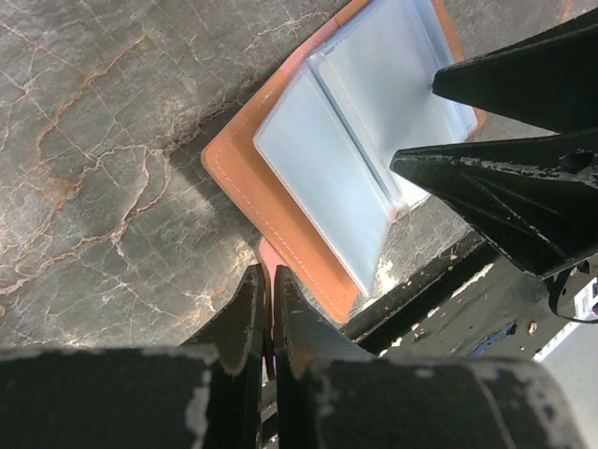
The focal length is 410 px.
Between the point at (x=504, y=334) and the point at (x=517, y=235), the one lying at greater depth is the point at (x=504, y=334).
Of the point at (x=442, y=140) and the point at (x=310, y=187), the lower depth value goes to the point at (x=310, y=187).
Along the camera's viewing axis, the point at (x=205, y=128) is 0.169 m out.
The camera's distance to the point at (x=129, y=189) comes out to 0.159 m.
The camera's distance to the point at (x=261, y=70) comes out to 0.177 m.
